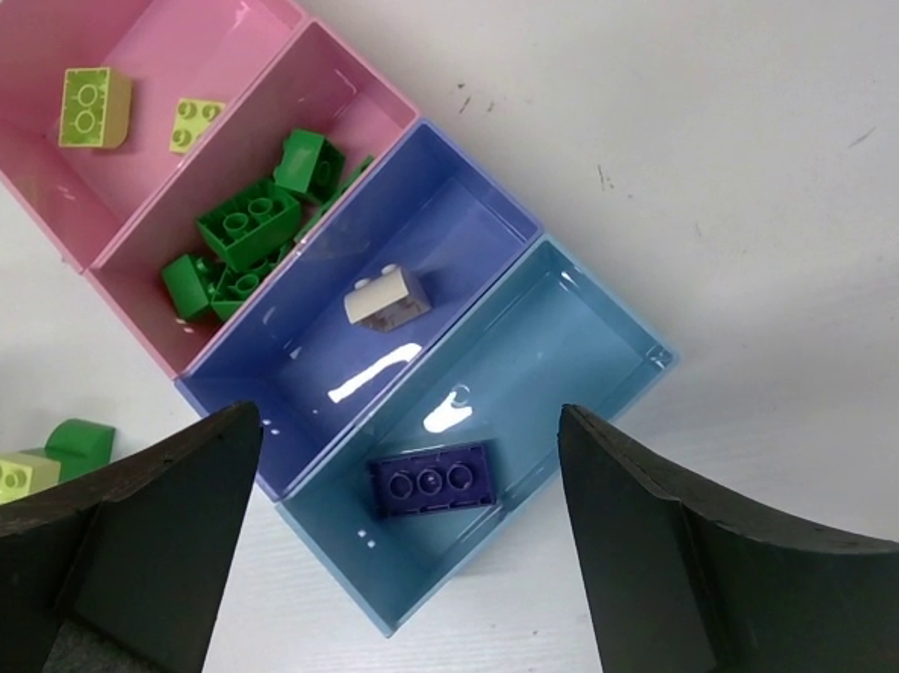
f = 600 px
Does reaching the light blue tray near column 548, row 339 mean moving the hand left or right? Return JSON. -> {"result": "right"}
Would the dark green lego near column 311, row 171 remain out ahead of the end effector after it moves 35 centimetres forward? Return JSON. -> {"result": false}
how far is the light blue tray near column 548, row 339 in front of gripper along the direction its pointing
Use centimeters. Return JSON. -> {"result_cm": 11.8}
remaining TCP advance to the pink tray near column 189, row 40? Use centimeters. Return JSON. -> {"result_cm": 29.1}
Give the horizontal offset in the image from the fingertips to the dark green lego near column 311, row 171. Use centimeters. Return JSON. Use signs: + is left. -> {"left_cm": 5.7}
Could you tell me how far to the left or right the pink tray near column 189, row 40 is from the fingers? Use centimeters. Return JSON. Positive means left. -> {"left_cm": 14.3}
